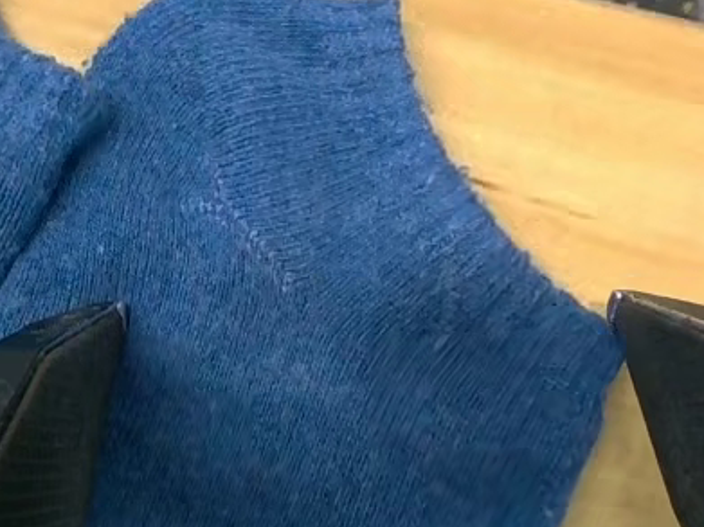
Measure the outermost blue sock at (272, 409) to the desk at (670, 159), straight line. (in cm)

8

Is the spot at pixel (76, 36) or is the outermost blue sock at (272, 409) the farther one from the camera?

spot at pixel (76, 36)

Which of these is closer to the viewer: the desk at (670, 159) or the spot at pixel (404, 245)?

spot at pixel (404, 245)

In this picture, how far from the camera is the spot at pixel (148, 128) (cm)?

11

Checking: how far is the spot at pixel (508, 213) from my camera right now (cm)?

12

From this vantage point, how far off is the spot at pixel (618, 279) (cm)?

12

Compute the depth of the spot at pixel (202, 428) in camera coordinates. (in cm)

10

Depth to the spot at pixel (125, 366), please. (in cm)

10

